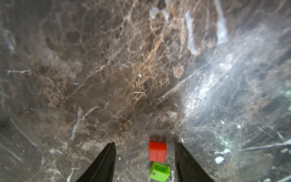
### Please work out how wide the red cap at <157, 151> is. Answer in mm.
roughly 16 mm

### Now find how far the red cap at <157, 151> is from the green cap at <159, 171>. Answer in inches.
Around 1.2 in, point to point.

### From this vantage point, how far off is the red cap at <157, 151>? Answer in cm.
That's 9.5 cm.

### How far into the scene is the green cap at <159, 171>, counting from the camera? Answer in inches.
Somewhere near 4.2 in.

